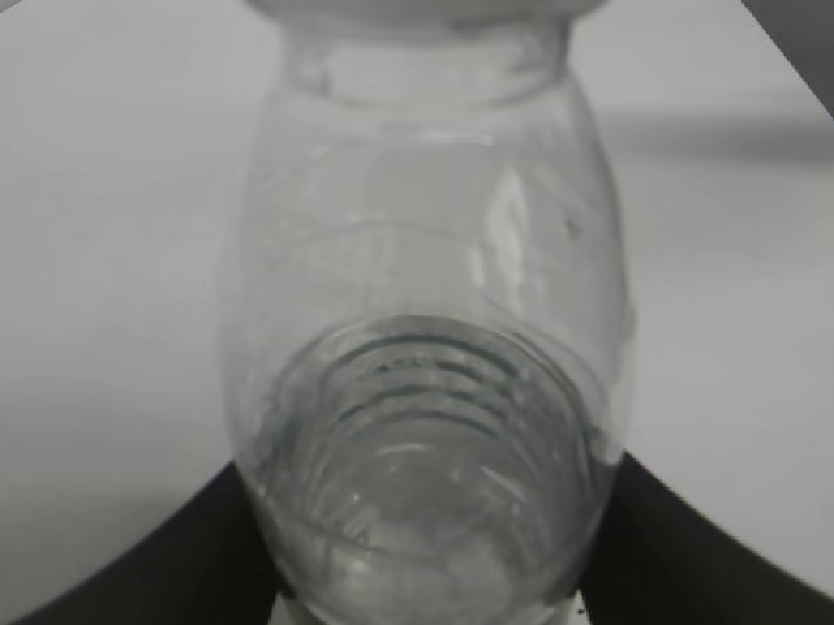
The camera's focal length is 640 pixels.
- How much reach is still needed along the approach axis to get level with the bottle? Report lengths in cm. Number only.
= 11.9
